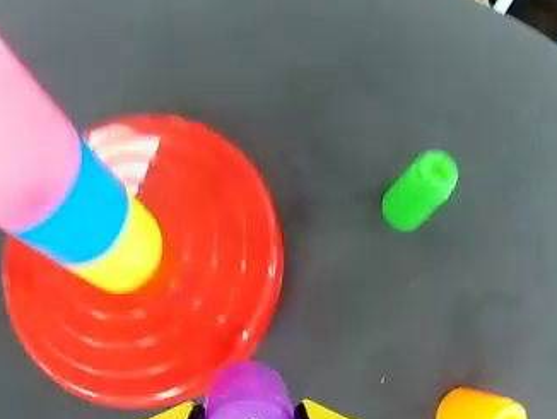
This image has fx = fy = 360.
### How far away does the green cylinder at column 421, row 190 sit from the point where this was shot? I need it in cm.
17.5

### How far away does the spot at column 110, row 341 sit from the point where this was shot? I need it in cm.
15.7

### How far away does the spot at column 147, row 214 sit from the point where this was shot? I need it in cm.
16.6

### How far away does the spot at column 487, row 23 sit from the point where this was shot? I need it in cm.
30.0

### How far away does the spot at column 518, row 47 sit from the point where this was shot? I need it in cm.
29.2

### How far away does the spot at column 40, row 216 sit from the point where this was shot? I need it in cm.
9.1

